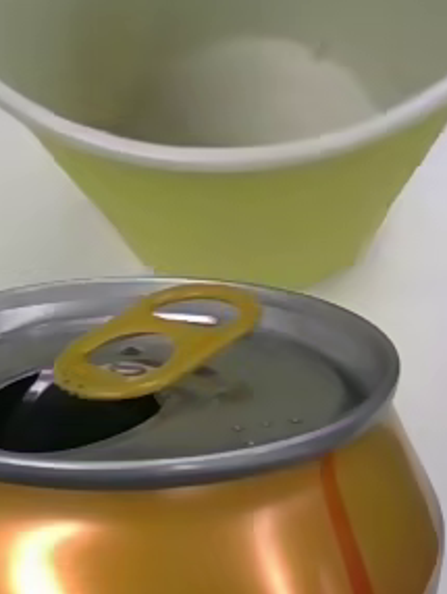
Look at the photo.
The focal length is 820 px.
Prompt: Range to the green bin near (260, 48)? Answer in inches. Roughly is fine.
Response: Estimated at 19 in.

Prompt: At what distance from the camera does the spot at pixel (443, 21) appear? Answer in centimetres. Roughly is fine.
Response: Depth: 37 cm.

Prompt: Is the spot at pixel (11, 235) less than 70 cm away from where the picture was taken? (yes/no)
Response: Yes.

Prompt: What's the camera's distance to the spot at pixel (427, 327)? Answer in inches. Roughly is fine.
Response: Close to 17 in.

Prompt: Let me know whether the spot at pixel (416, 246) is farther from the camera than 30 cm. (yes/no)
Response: Yes.

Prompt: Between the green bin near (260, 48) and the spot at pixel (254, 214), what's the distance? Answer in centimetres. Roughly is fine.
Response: About 24 cm.

